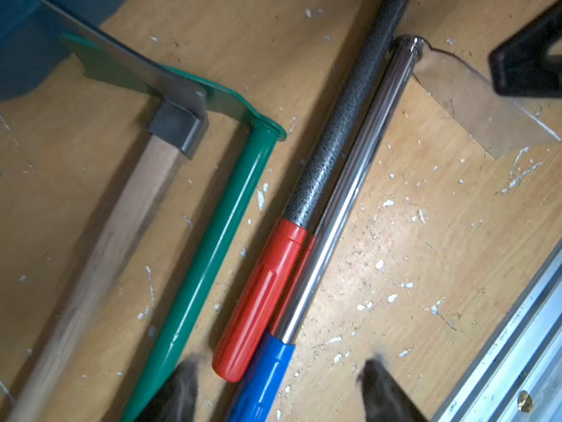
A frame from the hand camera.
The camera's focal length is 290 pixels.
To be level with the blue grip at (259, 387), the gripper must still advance 7.0 cm.
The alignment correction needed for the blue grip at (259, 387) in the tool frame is 0.8 cm left and 11.4 cm down.
